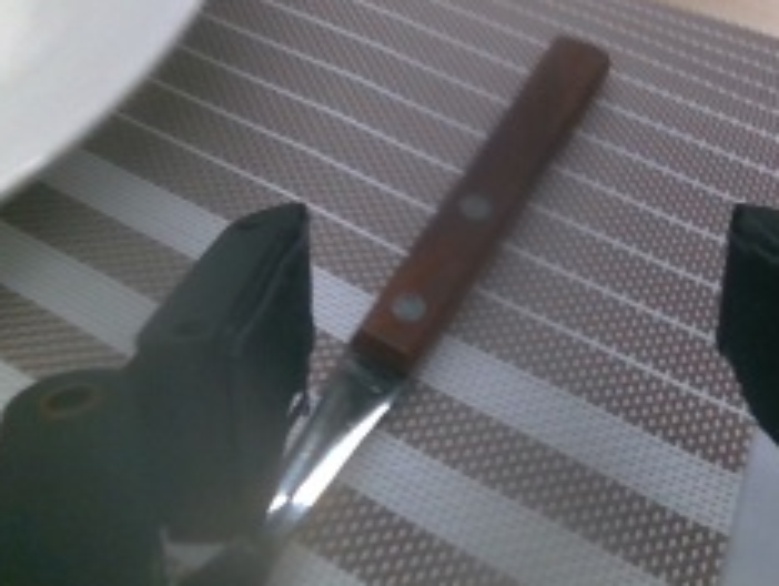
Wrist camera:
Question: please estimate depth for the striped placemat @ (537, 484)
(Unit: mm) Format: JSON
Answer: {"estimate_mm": 123}

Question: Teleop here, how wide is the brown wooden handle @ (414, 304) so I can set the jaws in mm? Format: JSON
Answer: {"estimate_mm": 14}

